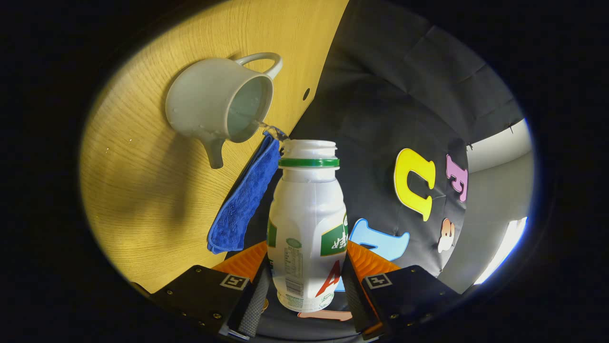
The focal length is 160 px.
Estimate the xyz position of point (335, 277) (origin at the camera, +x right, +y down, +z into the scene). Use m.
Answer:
(0.021, 0.084, 0.086)

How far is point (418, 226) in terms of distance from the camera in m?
0.493

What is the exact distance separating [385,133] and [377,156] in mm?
152

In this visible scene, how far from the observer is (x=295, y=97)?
42.9 cm

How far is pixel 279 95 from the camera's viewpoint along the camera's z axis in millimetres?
324

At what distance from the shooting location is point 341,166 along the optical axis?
1.711 ft

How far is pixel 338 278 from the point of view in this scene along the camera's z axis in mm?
89

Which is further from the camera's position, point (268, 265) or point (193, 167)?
point (193, 167)

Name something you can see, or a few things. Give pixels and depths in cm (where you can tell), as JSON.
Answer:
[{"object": "water bottle", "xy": [307, 224]}, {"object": "tabletop", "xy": [142, 200]}, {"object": "blue cloth", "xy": [242, 202]}, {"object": "open teapot", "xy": [219, 107], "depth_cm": 6.8}]

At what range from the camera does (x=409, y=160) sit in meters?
0.558

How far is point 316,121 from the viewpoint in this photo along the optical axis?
0.581m

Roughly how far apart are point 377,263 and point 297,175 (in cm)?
8.7

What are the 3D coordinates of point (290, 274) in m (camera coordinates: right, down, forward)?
(-0.010, 0.074, 0.080)

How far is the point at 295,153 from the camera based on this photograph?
82 mm

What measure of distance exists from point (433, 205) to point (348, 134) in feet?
1.909

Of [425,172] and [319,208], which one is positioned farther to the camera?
[425,172]

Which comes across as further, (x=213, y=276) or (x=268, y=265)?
(x=268, y=265)

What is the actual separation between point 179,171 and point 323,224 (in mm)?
190
